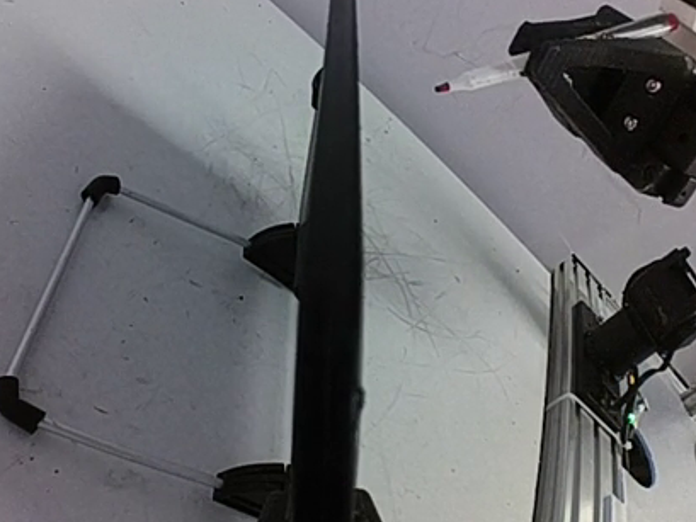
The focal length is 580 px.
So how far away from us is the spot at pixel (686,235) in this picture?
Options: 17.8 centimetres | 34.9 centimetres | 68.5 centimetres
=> 68.5 centimetres
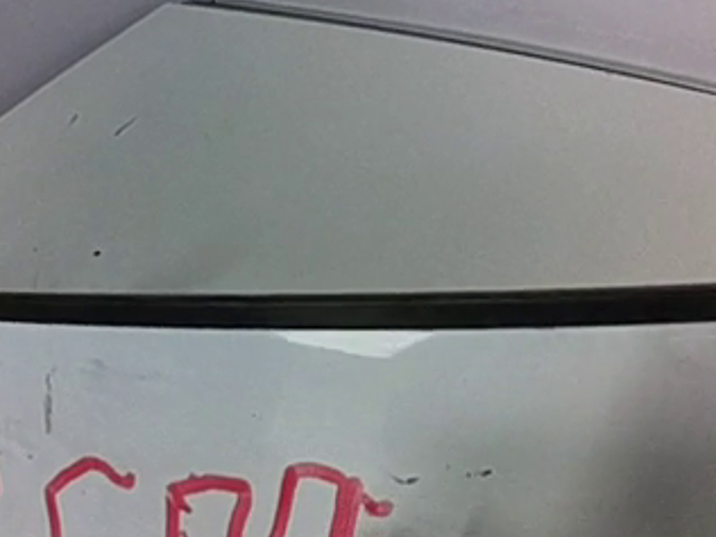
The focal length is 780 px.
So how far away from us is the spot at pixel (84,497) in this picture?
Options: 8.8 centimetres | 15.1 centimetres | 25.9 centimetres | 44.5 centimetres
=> 15.1 centimetres
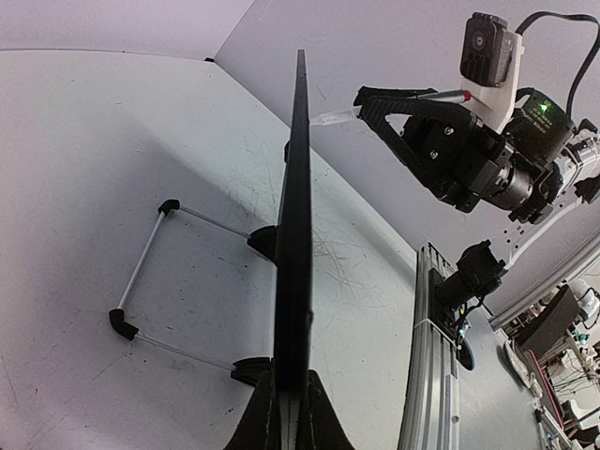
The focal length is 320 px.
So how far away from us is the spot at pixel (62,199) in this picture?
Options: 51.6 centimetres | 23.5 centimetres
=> 23.5 centimetres
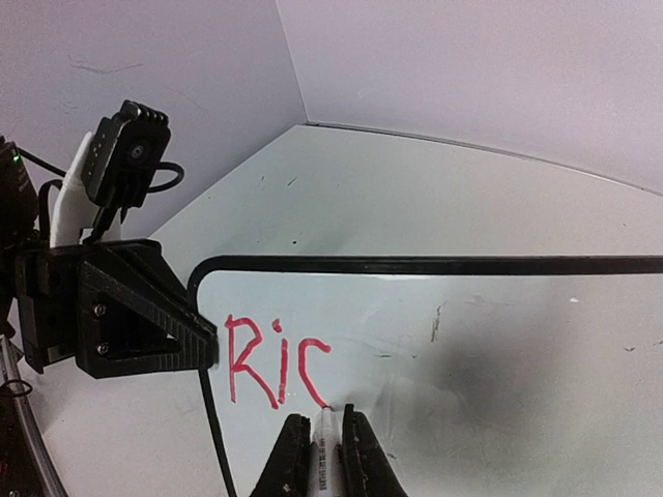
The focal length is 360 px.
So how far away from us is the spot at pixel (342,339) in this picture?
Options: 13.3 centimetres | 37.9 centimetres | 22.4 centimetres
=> 13.3 centimetres
